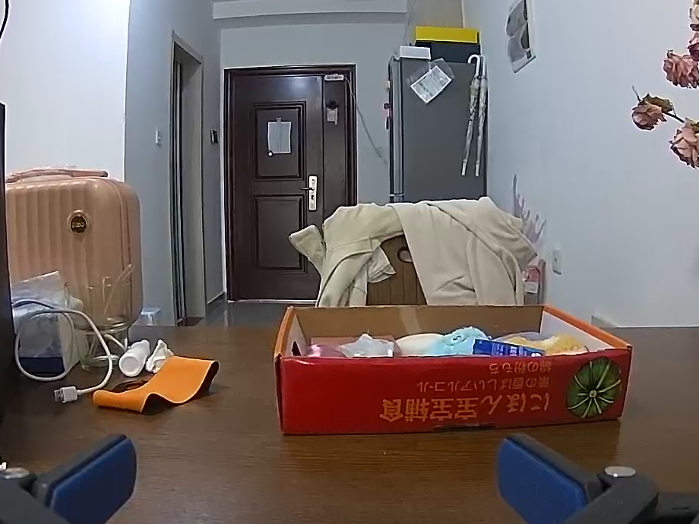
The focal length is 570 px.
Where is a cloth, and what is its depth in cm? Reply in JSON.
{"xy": [470, 254], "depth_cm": 135.1}
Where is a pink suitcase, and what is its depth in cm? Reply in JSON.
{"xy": [74, 222], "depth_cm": 69.7}
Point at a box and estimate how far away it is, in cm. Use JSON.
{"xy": [470, 390], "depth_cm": 46.9}
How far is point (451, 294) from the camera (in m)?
1.35
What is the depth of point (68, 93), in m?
2.76
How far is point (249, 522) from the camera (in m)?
0.34
